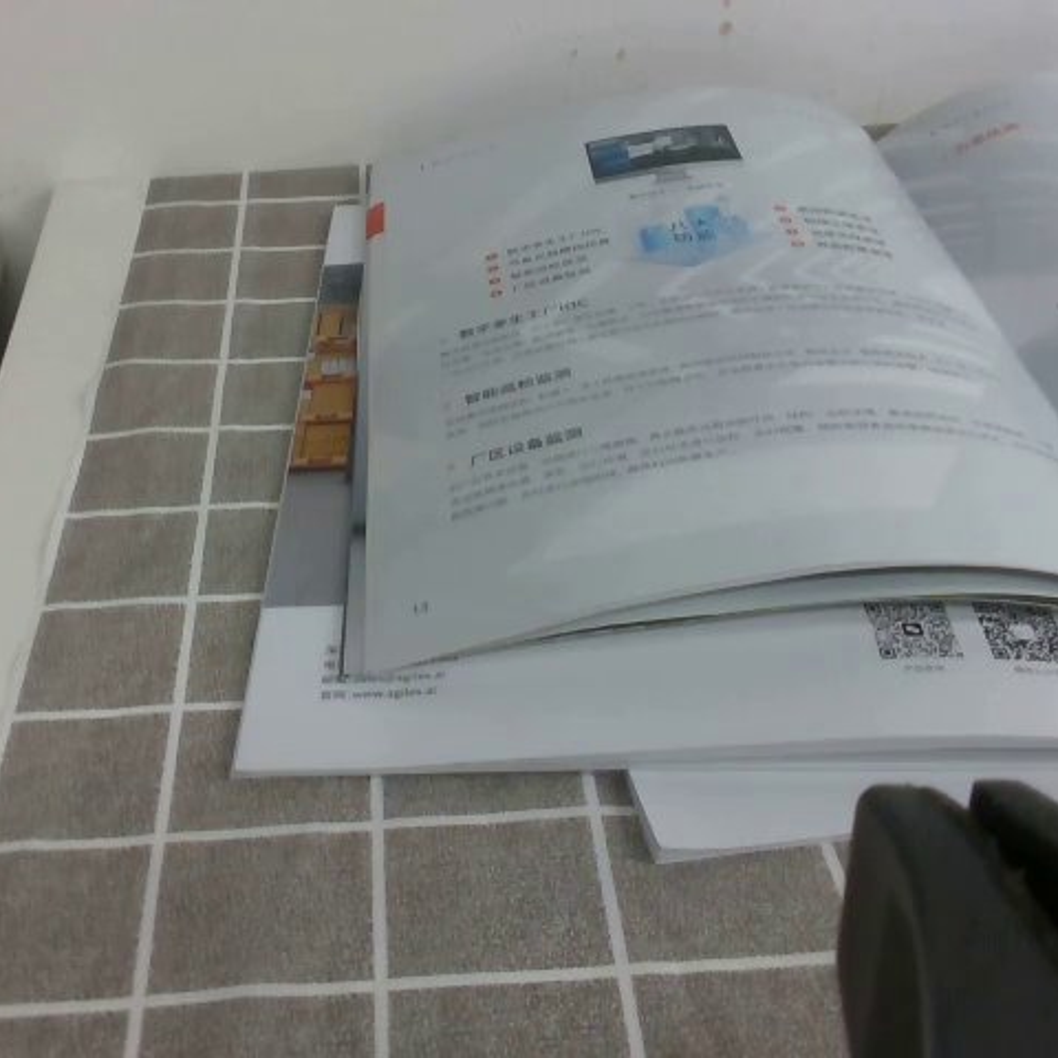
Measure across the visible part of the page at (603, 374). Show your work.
Physical size ≈ 19.6 cm
Endpoints: (367, 395), (1001, 340)
Apparent size = sqrt((1001 - 367)^2 + (395 - 340)^2) = 636 px
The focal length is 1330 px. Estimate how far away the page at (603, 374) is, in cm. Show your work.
Depth = focal length * physical size / apparent size = 1330 * 19.6 / 636 = 41.0 cm
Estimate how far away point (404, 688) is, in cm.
32.9
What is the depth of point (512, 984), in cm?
27.3
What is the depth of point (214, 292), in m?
0.49
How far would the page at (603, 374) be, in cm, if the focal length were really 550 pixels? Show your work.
Depth = focal length * physical size / apparent size = 550 * 19.6 / 636 = 16.9 cm
